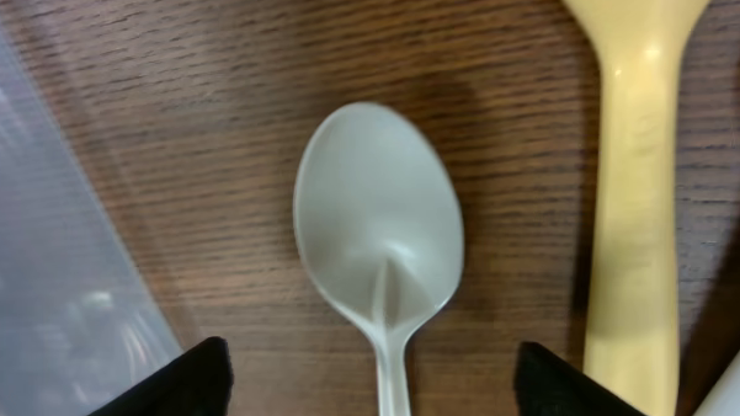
Query: how far is it pixel [161, 70] to pixel [399, 383]
(Unit: metres)
Result: 0.100 m.
Query: How far apart are pixel [573, 264] and pixel [75, 335] in real space, point to point in metres?
Result: 0.159 m.
Query: Give me the range from the camera to pixel [315, 175]. (Unit: metres)
Result: 0.090 m.
Query: Report the depth value at pixel [161, 70]. (Unit: metres)
Result: 0.088 m.
Query: Do you think pixel [54, 272] or pixel [573, 264] is closer to the camera?
Result: Pixel [573, 264].
Query: If I'm looking through this camera, how far away is pixel [627, 58] in metres?
Result: 0.070 m.
